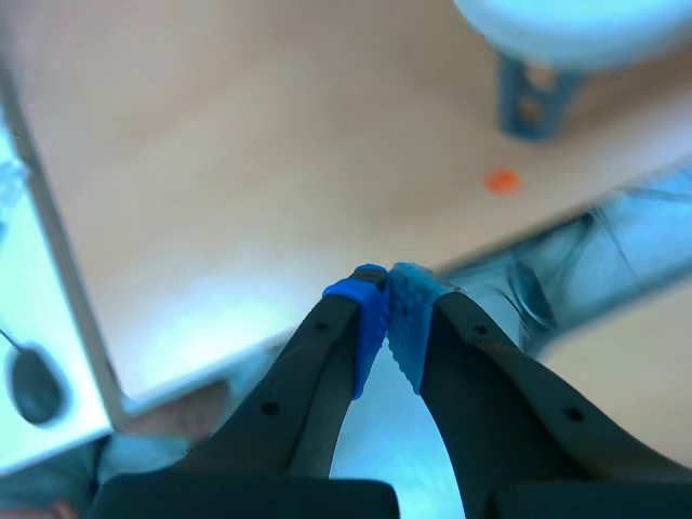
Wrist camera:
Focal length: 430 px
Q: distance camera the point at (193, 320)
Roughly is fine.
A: 48 cm
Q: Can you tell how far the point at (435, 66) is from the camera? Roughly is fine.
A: 39 cm
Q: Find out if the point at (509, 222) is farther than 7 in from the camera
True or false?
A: true
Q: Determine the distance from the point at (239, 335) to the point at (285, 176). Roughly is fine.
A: 18 cm
